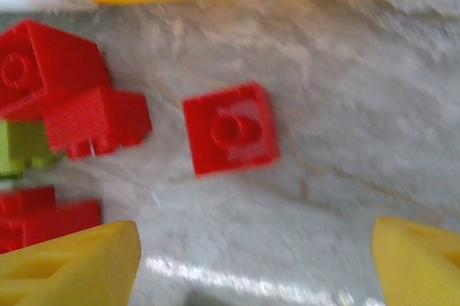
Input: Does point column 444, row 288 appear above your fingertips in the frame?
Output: no
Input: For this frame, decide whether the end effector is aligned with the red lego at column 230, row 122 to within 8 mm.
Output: no
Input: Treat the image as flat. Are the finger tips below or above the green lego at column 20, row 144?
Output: below
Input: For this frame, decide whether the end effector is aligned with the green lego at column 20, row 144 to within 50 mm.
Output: no
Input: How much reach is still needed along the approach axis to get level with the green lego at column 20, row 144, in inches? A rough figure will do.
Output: 2 in
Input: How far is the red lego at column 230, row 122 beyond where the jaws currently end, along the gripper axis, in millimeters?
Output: 41 mm
